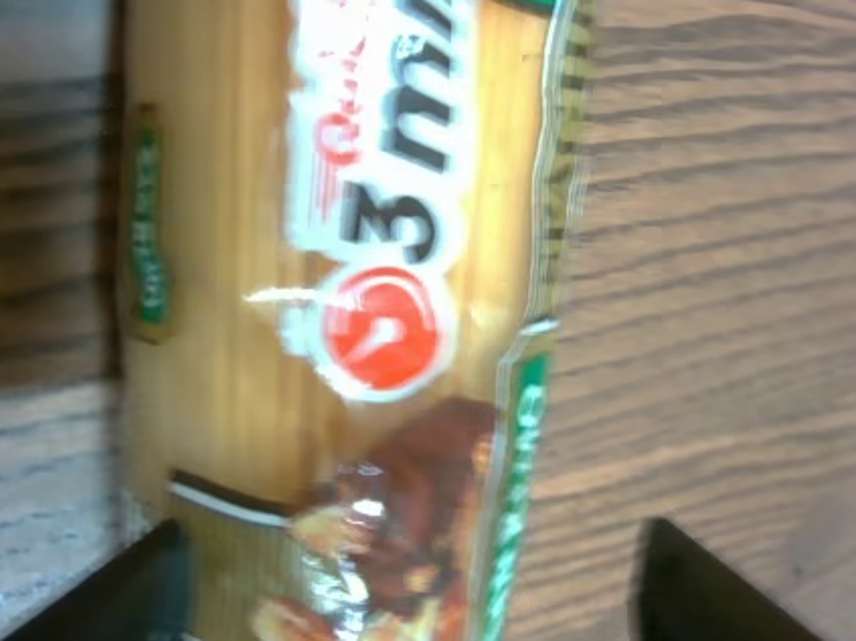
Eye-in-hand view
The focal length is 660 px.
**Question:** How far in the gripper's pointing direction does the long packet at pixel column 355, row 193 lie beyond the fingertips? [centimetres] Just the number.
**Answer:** 0.8

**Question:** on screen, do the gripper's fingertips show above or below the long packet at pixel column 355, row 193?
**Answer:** below

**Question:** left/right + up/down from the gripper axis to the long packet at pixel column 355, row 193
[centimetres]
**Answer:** 0.5 left and 5.1 up

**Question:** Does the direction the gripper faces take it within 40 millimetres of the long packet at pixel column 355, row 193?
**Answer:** nope

